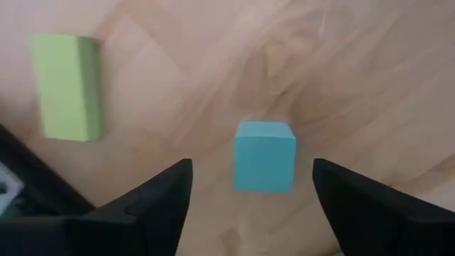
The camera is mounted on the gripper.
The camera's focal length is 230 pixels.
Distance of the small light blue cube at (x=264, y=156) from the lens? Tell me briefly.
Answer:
Depth: 11.3 centimeters.
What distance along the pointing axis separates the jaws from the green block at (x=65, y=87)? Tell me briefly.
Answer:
Roughly 3.5 centimeters.
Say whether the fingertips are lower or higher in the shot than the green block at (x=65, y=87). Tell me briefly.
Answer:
The fingertips are lower in the shot.
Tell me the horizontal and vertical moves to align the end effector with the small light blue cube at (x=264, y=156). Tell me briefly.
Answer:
Translate 0.7 centimeters right and 0.5 centimeters up.
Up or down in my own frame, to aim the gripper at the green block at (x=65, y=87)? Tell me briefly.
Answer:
It's up in the gripper's frame.
